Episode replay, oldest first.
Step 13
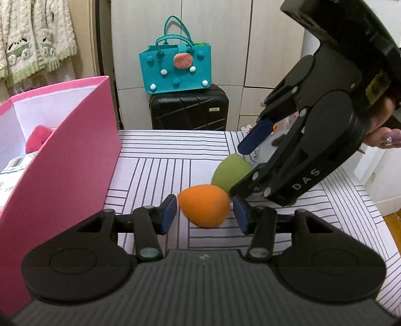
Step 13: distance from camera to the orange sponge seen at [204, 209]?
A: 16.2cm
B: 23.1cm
A

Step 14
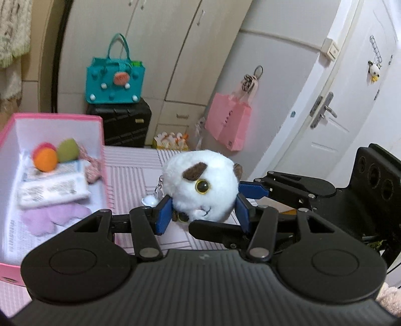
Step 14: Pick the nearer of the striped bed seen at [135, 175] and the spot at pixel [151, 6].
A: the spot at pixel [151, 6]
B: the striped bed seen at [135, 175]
B

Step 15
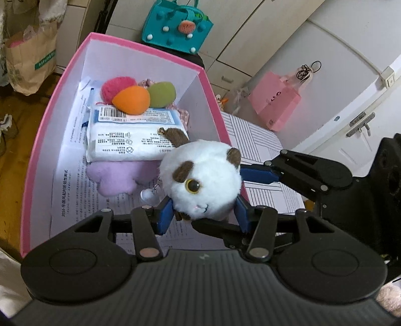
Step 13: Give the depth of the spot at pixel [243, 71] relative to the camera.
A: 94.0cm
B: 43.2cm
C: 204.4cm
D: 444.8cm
A

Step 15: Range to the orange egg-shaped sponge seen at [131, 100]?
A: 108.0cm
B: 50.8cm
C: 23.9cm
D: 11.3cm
C

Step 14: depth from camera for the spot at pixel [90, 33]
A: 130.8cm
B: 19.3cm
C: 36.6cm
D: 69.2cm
D

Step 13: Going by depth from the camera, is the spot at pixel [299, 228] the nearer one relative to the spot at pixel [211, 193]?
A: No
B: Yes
B

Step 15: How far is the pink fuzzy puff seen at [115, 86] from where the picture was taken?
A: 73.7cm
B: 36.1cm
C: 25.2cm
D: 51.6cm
C

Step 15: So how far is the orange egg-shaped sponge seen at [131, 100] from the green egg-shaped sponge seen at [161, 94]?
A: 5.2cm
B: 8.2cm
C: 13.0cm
A

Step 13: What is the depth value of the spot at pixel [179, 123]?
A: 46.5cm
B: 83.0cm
B

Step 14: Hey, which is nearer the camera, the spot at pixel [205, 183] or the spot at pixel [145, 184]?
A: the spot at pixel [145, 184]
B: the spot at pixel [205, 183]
B

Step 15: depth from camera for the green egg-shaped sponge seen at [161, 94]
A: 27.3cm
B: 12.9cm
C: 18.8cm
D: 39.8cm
A

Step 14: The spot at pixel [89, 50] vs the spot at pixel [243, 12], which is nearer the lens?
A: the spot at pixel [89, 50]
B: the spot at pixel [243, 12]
A

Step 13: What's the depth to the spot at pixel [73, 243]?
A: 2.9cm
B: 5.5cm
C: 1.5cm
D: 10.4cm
B

